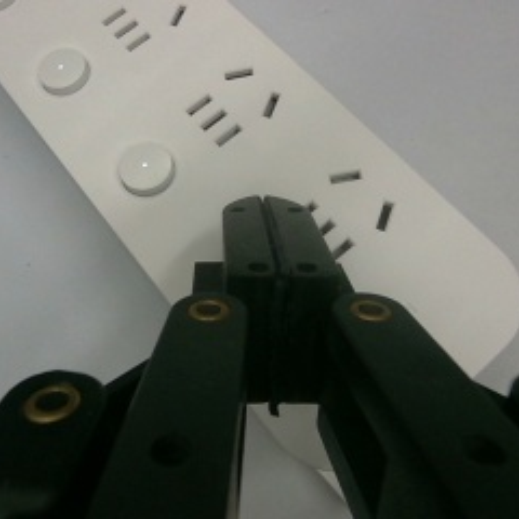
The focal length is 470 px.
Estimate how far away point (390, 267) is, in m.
0.111
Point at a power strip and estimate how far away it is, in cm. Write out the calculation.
Location: (187, 124)
Edges: (140, 263), (310, 79)
Apparent span = sqrt((310 - 140)**2 + (263 - 79)**2) = 251 px
True span ~ 6.9 cm
Distance = focal length * true span / apparent span = 470 * 6.9 / 251 = 12.9 cm
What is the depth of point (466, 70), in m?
0.162
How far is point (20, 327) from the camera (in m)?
0.148
